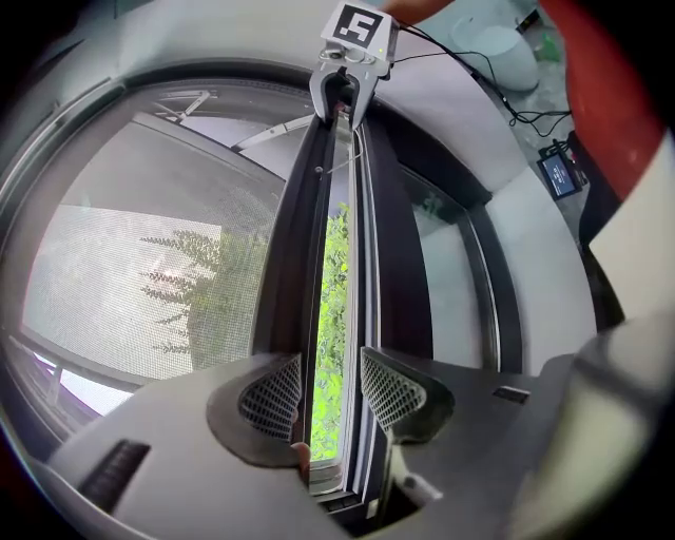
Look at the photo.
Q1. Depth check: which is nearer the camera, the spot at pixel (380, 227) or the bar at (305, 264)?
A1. the bar at (305, 264)

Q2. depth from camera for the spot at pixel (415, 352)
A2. ~13.2 centimeters

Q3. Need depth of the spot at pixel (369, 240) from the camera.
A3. ~16.8 centimeters

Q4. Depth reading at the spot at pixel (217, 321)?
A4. ~33.0 centimeters

